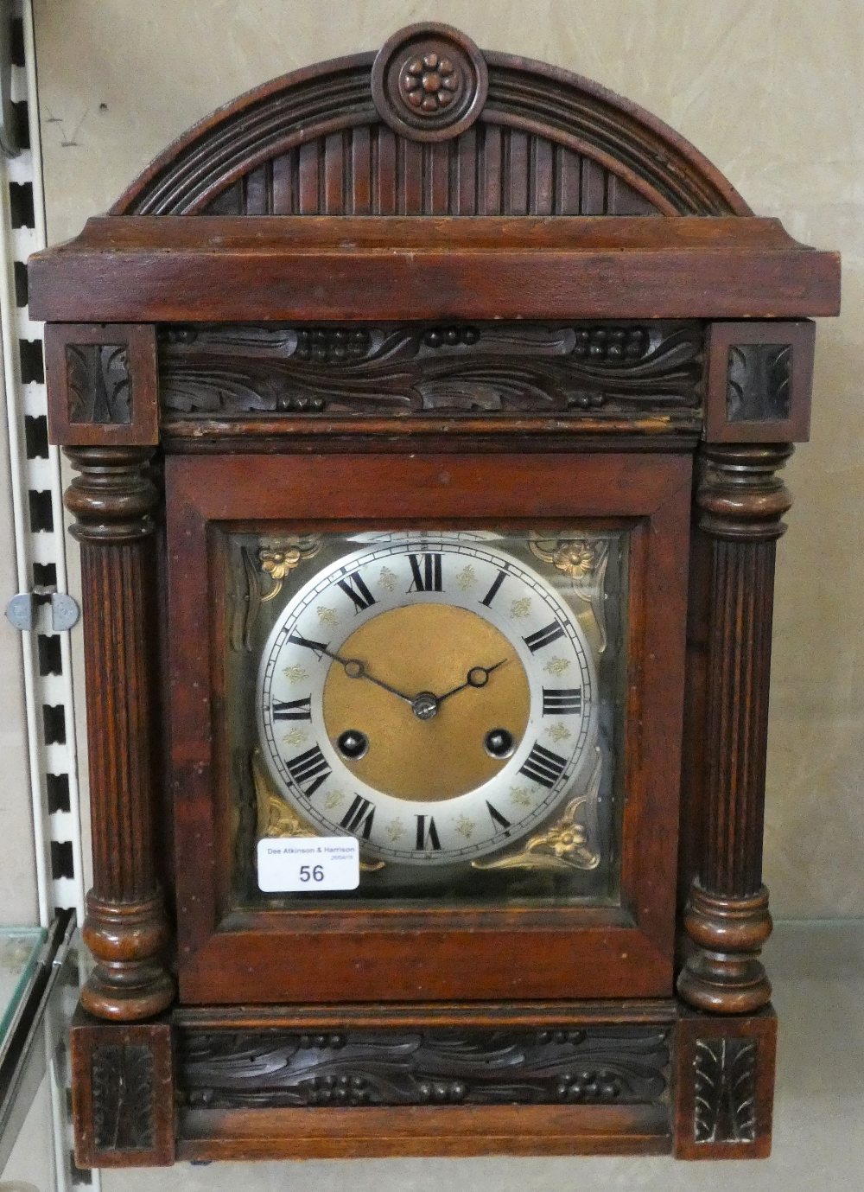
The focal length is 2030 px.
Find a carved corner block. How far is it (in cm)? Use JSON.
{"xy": [122, 1093], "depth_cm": 78.1}
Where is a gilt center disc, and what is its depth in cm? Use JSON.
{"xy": [414, 672], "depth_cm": 77.8}
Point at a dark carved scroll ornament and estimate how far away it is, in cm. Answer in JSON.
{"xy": [432, 366], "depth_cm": 74.6}
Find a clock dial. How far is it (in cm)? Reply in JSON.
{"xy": [426, 698], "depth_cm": 77.6}
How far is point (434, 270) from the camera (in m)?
0.729
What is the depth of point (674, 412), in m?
0.752
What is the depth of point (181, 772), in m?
0.774
